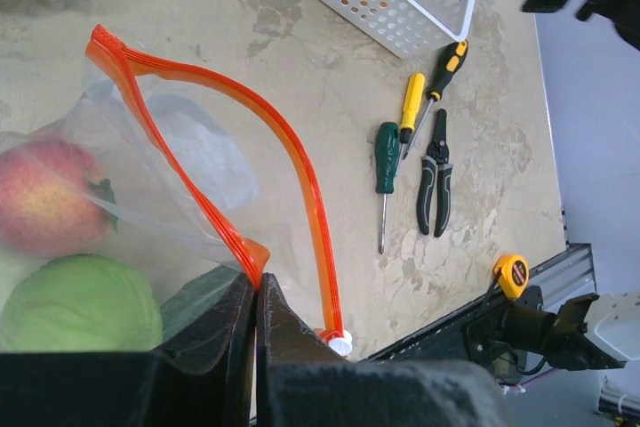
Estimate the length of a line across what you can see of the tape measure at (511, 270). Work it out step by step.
True size ≈ 7.0 cm
Edges: (511, 254), (511, 300)
Size in the image = 300 - 254 = 46 px
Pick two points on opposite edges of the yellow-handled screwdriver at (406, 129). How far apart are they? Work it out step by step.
True size ≈ 13.6 cm
Edges: (396, 173), (419, 73)
Size in the image = √((419 - 396)² + (173 - 73)²) = 103 px
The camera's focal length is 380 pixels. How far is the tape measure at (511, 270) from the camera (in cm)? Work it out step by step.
Distance from the camera = focal length · true size / size in the image = 380 · 7.0 / 46 = 57.8 cm
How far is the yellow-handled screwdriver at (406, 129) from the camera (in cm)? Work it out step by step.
Distance from the camera = focal length · true size / size in the image = 380 · 13.6 / 103 = 50.2 cm
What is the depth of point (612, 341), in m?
0.43
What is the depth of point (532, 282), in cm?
63.4
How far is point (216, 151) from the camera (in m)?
0.37
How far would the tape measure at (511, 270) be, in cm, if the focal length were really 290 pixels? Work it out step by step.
Distance from the camera = focal length · true size / size in the image = 290 · 7.0 / 46 = 44.1 cm
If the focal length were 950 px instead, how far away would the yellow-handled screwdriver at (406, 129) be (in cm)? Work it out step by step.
Distance from the camera = focal length · true size / size in the image = 950 · 13.6 / 103 = 125.4 cm
